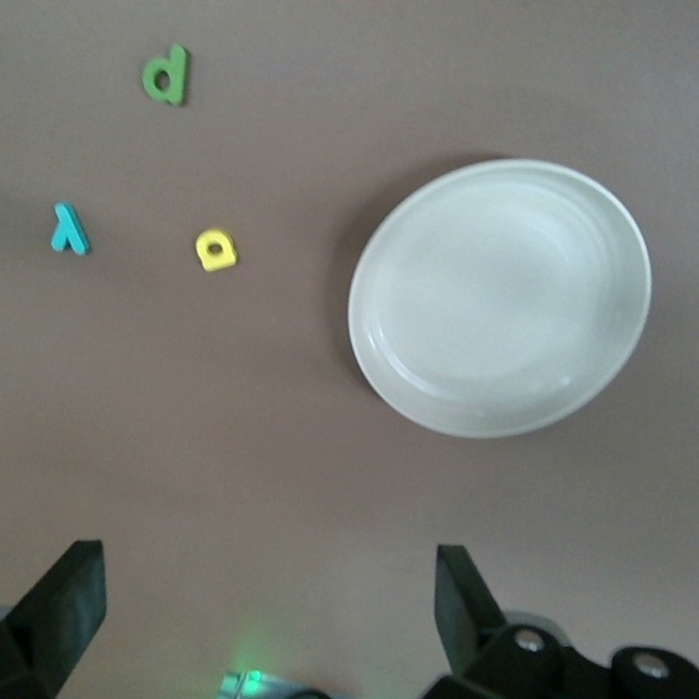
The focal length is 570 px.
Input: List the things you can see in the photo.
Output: A white plate, a green letter, a blue letter and a yellow letter lie on a brownish-grey surface, with black gripper fingers at the bottom edge.
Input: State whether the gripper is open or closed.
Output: The gripper is open.
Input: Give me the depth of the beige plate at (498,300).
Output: 39.4 centimetres
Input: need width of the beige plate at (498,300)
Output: 19.8 centimetres
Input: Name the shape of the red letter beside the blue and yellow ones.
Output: That letter is green, not red; it looks like a "d".
